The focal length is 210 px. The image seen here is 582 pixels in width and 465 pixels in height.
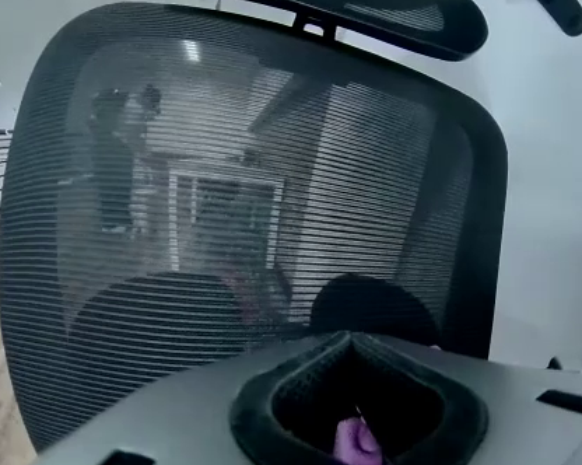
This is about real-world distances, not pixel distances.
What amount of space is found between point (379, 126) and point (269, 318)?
0.20 meters

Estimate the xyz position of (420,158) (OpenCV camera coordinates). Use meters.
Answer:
(0.127, -0.076, 0.179)

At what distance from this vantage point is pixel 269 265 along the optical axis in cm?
15.7

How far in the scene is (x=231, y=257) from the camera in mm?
156

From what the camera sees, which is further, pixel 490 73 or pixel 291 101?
pixel 490 73

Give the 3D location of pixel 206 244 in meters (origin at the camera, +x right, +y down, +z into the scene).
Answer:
(-0.062, 0.009, 0.155)

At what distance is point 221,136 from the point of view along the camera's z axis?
0.16m

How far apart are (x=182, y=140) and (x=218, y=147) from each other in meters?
0.03

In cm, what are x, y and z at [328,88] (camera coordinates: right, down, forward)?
(2.8, -13.4, 17.2)

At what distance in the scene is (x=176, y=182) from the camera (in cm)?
15.6

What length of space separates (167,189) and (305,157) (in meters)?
0.11

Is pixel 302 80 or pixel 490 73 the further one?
pixel 490 73

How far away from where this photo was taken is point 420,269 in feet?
0.55

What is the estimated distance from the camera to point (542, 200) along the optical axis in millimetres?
164

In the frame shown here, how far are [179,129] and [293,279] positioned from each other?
0.485 feet

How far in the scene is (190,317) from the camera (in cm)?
15.2

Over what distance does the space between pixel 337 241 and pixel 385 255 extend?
45 mm

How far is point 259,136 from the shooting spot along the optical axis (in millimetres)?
162

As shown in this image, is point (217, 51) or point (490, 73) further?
point (490, 73)

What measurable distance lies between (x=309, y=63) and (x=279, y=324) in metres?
0.23

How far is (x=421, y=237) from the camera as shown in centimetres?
17.2
